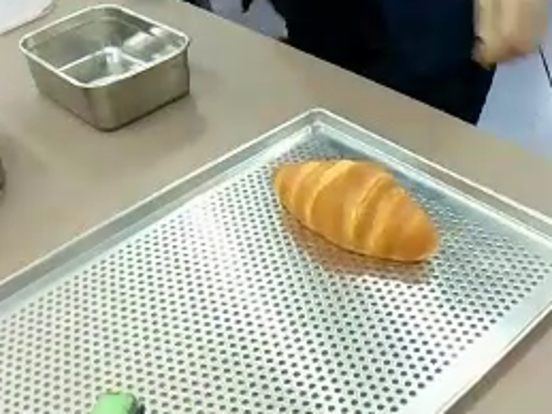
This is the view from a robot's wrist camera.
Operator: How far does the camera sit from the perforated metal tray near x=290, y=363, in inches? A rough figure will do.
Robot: The range from the camera to the perforated metal tray near x=290, y=363 is 19 in.
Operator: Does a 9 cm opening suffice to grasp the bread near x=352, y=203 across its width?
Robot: Yes.
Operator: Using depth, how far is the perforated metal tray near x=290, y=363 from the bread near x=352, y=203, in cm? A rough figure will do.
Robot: As the crow flies, the perforated metal tray near x=290, y=363 to the bread near x=352, y=203 is 12 cm.
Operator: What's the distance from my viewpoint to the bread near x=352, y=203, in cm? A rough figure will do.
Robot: The bread near x=352, y=203 is at a depth of 54 cm.
